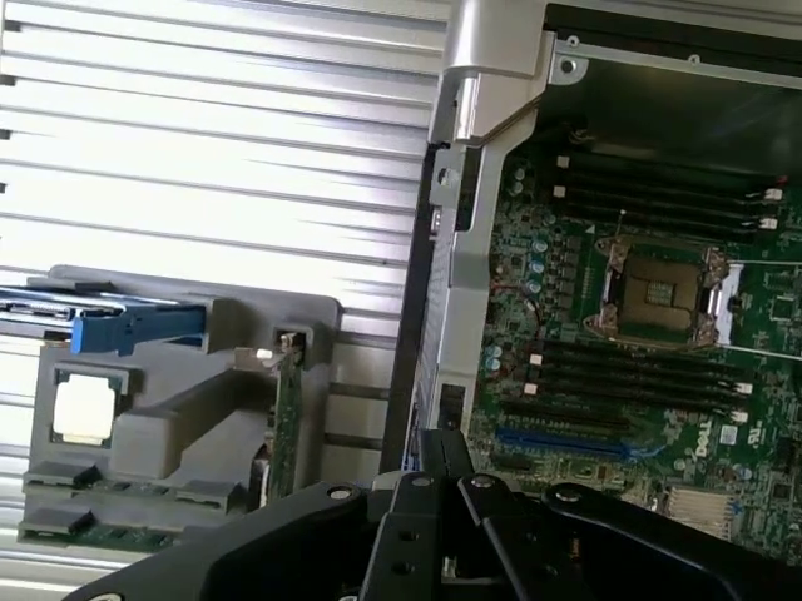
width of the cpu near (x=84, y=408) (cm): 4.2
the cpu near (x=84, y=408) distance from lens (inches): 13.7
